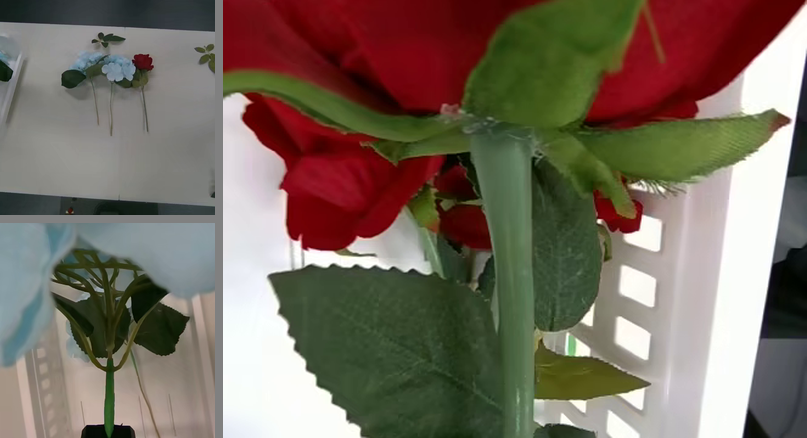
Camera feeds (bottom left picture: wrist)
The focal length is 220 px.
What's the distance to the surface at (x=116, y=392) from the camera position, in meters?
approximately 0.395 m
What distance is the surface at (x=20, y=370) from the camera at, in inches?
approximately 13.6 in
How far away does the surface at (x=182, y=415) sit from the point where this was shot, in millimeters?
approximately 372 mm
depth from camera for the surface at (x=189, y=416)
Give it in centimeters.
approximately 36.9 cm
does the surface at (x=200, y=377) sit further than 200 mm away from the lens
yes
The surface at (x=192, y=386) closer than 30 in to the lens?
yes
